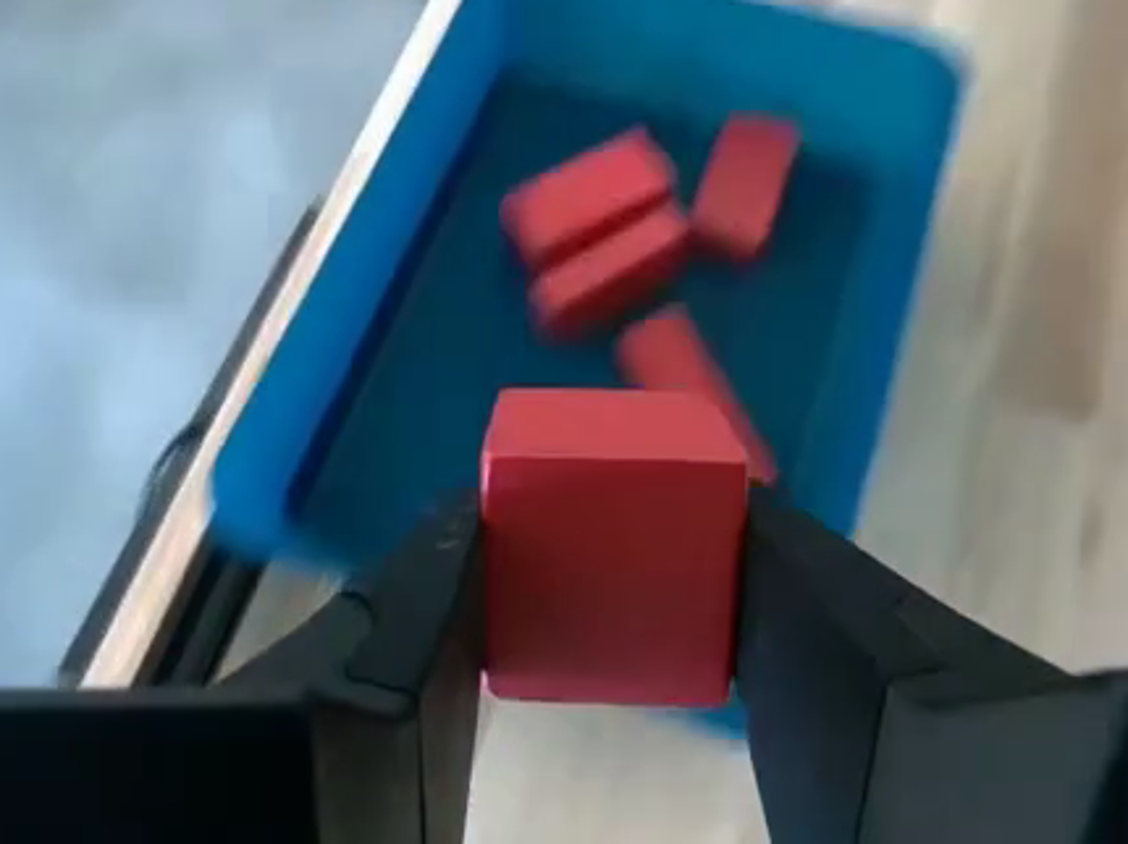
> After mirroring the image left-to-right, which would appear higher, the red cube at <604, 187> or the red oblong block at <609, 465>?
The red cube.
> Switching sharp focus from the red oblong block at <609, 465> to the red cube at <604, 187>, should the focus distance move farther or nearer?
Farther.
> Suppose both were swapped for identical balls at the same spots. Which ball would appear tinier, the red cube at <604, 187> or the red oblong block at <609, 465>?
The red cube.
